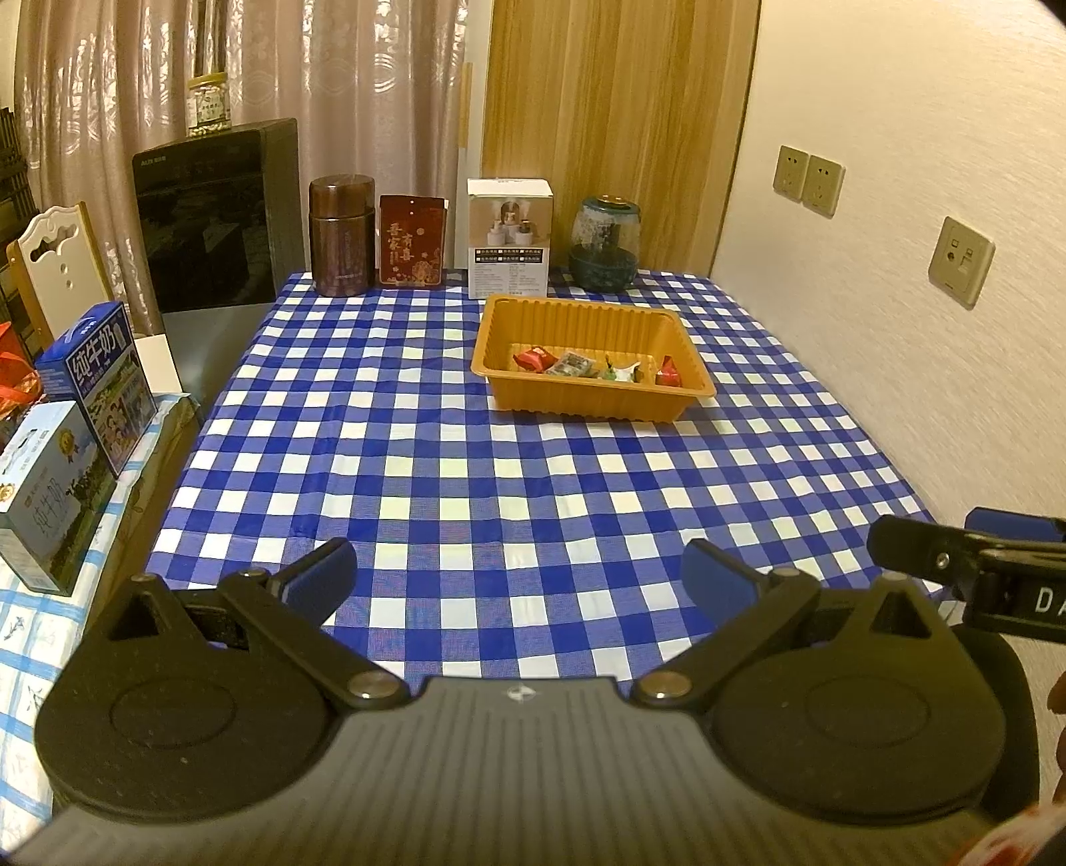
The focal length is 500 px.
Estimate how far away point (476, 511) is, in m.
0.45
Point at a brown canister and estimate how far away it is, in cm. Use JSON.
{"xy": [342, 202], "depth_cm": 69.0}
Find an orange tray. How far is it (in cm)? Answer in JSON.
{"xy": [593, 329], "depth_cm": 69.3}
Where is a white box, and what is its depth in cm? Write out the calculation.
Pixel: (508, 230)
Edge pixels: (468, 238), (550, 237)
Apparent span = √((550 - 468)² + (238 - 237)²) = 82 px
Physical span ≈ 13.0 cm
Distance from the camera = focal length · physical span / apparent span = 500 · 13.0 / 82 = 79.3 cm
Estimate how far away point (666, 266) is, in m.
0.99
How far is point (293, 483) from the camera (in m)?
0.45
